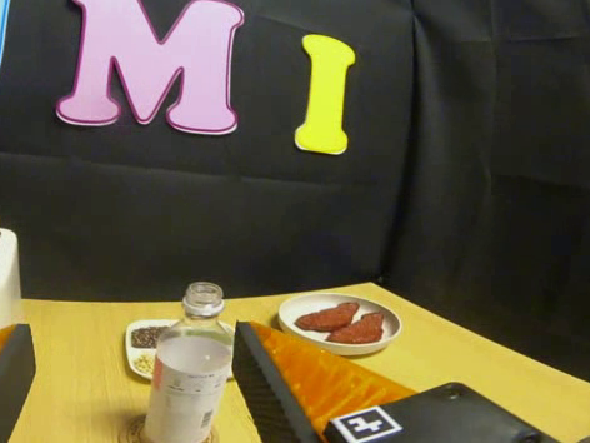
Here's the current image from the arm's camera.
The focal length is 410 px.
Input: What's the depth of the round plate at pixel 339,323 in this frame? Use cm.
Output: About 64.4 centimetres
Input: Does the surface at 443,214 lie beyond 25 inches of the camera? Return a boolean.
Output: True
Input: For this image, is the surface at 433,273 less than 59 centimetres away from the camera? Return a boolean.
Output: False
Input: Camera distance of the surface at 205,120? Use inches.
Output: About 28.2 inches
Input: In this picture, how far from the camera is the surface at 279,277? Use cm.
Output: About 92.7 centimetres
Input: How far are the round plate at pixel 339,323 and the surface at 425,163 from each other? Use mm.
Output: About 707 millimetres
